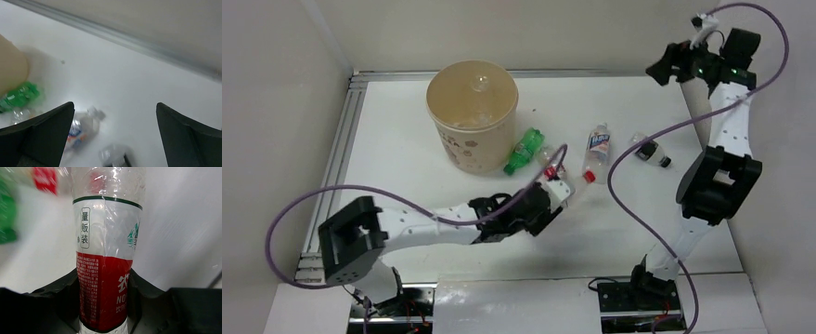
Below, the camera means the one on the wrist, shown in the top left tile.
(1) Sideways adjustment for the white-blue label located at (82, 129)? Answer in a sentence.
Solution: It comes to 88 mm to the left.
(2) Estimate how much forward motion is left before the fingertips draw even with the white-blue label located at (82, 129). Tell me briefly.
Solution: Roughly 65 mm.
